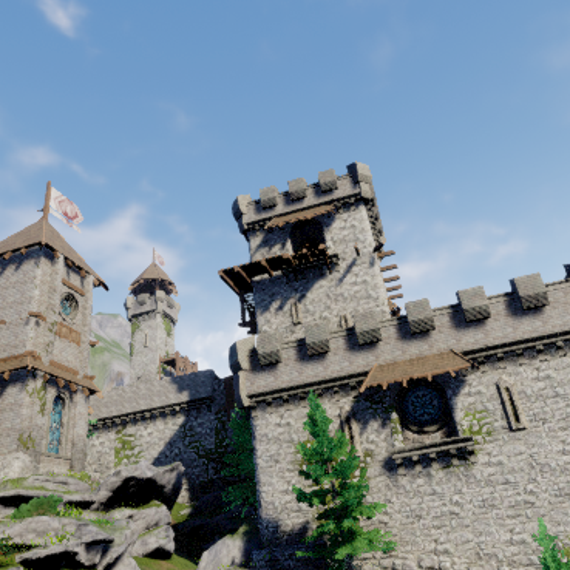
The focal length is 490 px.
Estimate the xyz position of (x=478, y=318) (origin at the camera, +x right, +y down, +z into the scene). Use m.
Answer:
(10.55, 1.91, 26.62)

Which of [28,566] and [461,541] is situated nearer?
[28,566]

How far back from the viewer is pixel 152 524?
2958 centimetres

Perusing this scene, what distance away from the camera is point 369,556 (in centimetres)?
2344

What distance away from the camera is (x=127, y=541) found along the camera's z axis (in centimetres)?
2301

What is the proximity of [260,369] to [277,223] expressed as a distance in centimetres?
1436

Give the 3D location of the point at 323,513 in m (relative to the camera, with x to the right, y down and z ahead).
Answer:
(1.84, 10.83, 22.94)

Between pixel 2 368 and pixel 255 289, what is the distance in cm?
1780

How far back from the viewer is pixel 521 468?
23.5 metres

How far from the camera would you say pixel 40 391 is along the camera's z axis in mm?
31093

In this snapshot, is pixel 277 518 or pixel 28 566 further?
pixel 277 518

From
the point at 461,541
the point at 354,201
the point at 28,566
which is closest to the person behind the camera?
the point at 28,566

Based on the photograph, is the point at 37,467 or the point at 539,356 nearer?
the point at 539,356

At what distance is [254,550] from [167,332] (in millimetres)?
57243

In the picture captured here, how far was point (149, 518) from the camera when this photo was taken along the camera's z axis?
29459mm

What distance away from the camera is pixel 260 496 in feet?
87.7

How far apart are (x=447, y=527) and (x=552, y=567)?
8212mm

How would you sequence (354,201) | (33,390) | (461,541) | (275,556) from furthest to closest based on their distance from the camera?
1. (354,201)
2. (33,390)
3. (275,556)
4. (461,541)

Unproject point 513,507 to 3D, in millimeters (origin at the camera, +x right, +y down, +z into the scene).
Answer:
(10914, 10644, 22943)

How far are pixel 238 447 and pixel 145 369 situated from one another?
4239cm

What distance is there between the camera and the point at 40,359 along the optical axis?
3221cm

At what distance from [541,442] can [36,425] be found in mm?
28345

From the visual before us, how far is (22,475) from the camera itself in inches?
1090
